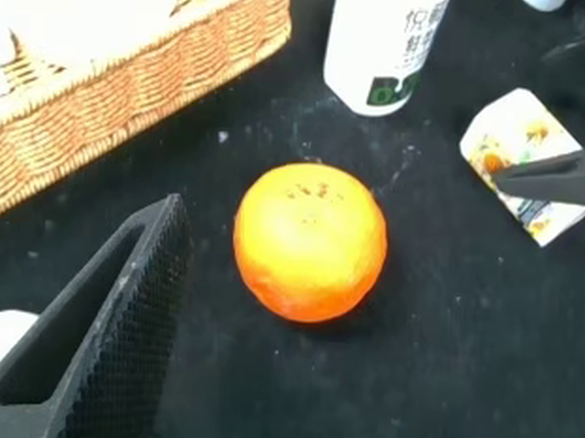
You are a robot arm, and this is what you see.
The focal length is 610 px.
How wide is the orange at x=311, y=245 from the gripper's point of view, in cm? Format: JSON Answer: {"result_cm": 6.8}
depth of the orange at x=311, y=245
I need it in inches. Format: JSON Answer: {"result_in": 10.2}
